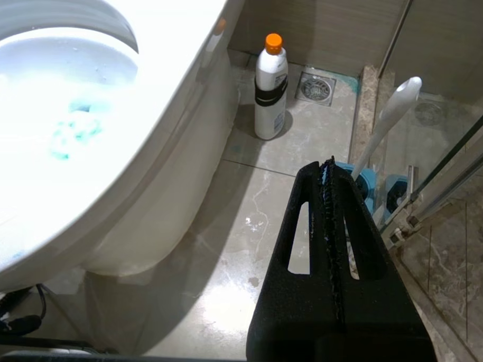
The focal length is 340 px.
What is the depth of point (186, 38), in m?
0.42
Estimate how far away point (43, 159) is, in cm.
50.4
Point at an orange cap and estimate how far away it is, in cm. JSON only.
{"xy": [272, 41], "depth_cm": 63.8}
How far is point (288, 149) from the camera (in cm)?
85.8
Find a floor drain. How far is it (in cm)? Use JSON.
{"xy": [317, 86], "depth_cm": 96.2}
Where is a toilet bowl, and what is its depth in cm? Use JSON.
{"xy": [94, 94], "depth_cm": 54.9}
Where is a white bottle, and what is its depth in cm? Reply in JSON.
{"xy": [272, 62], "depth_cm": 66.2}
